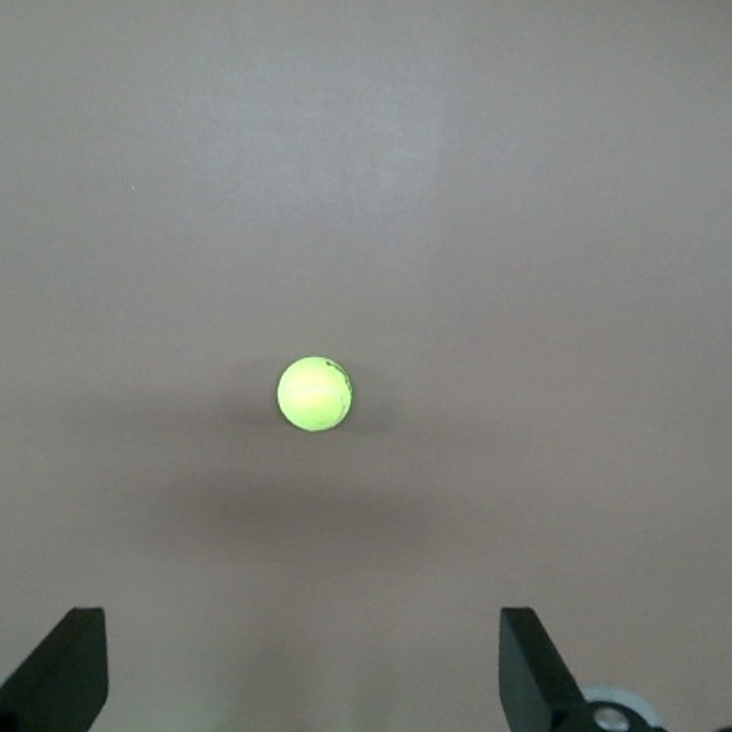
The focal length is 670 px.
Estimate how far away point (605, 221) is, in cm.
61.3
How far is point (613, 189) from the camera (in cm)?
60.8
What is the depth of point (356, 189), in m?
0.600
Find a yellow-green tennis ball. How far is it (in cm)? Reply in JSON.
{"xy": [313, 391], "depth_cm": 58.2}
